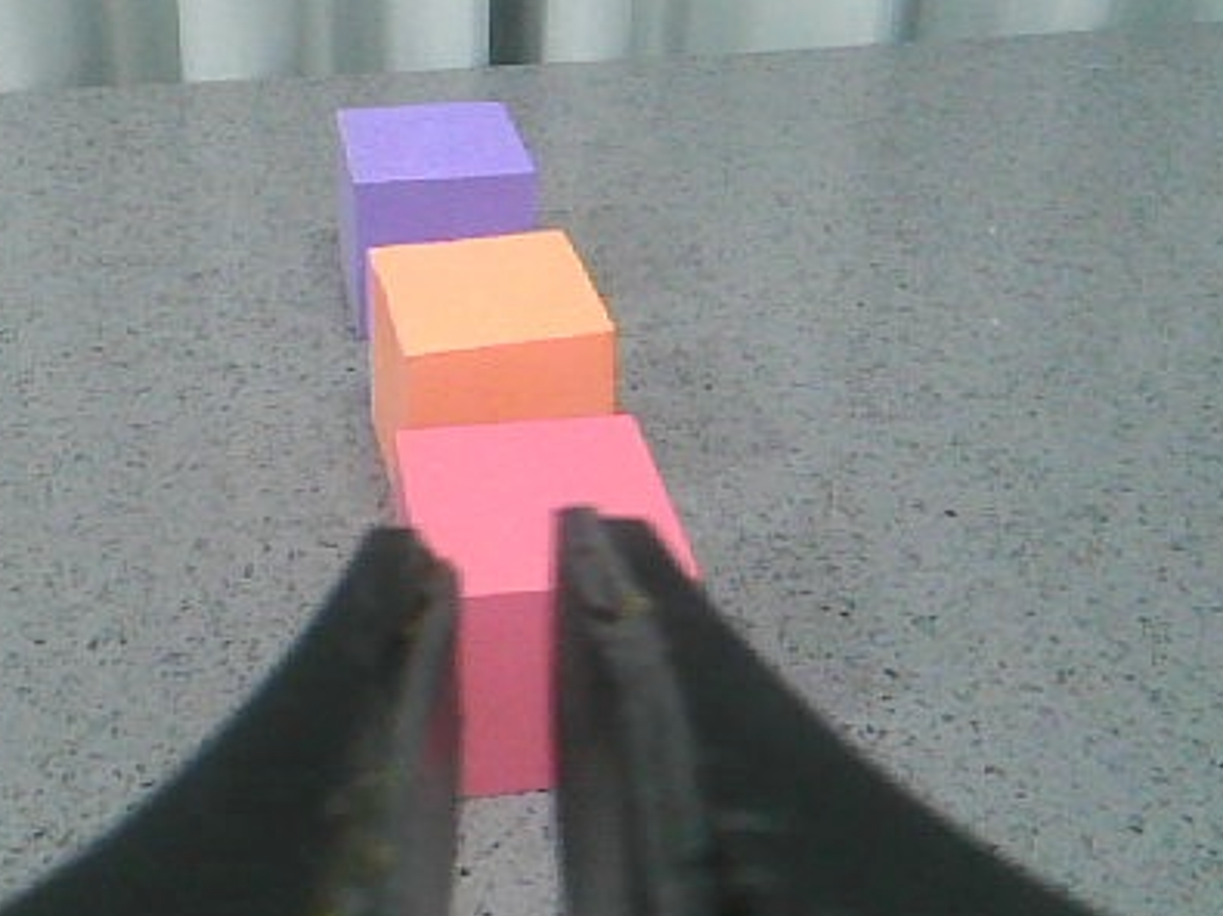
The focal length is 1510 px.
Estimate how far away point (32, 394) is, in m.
0.484
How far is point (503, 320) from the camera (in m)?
0.413
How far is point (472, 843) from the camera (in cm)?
33.8
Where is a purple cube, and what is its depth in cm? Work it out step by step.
Location: (441, 171)
Edges: (343, 223), (537, 210)
Apparent size = sqrt((537 - 343)^2 + (223 - 210)^2) = 194 px
Real size ≈ 6.5 cm
Distance = focal length * real size / apparent size = 1510 * 6.5 / 194 = 50.6 cm
